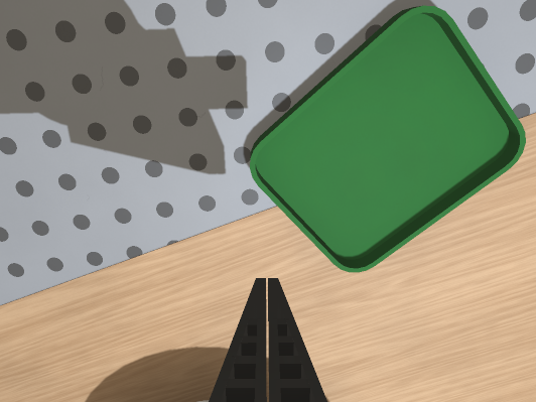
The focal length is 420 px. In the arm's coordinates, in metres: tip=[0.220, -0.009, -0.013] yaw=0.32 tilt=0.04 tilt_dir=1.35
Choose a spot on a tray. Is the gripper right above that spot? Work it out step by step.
Tray: pixel (389, 141)
Where the gripper would land: (263, 202)
Gap right in the image ≈ 0.060 m
Gap up in the image ≈ 0.032 m
Image right, in the arm's axes = (cos(yaw), sin(yaw)) = (cos(0.32), sin(0.32)) = (0.949, 0.315)
Image up, in the arm's axes = (-sin(yaw), cos(yaw)) = (-0.315, 0.949)
Move = gap right * image right + gap up * image up = 0.060 * (0.949, 0.315) + 0.032 * (-0.315, 0.949) = (0.047, 0.049) m
New position = tip + move = (0.220, -0.009) + (0.047, 0.049) = (0.267, 0.040) m
Distance to move = sqrt(0.047^2 + 0.049^2) = 0.068 m
Lined up (within 0.02 m)? 0.068 >= 0.02, so no
